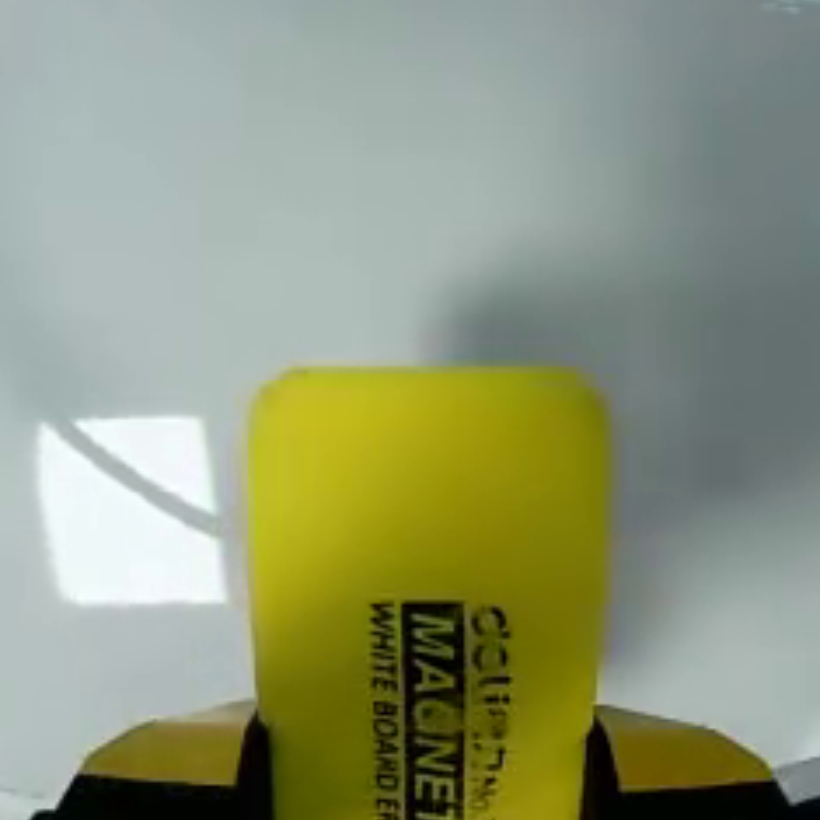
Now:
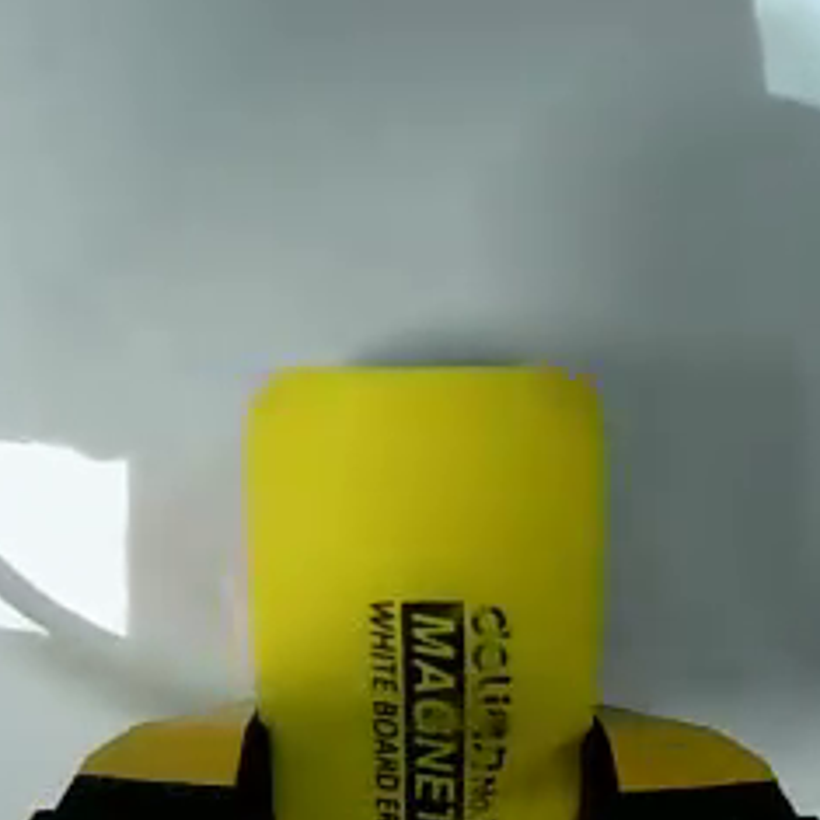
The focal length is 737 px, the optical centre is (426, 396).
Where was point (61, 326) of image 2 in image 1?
[492, 338]
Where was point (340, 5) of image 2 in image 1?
[651, 78]
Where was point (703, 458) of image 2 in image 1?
out of view
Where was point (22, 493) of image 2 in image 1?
hidden
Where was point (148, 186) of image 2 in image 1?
[543, 227]
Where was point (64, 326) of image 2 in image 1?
[495, 338]
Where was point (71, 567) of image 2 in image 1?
hidden
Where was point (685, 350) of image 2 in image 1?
out of view
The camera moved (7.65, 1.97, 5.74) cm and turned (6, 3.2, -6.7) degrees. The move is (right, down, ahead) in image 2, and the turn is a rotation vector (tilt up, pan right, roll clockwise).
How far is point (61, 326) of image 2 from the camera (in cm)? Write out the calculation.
Match in image 1: (492, 338)
Lens distortion: too large to triangulate
Depth ≈ 12.8 cm
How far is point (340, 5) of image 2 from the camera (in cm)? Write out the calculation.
Match in image 1: (651, 78)
Lens distortion: too large to triangulate
Depth ≈ 13.4 cm
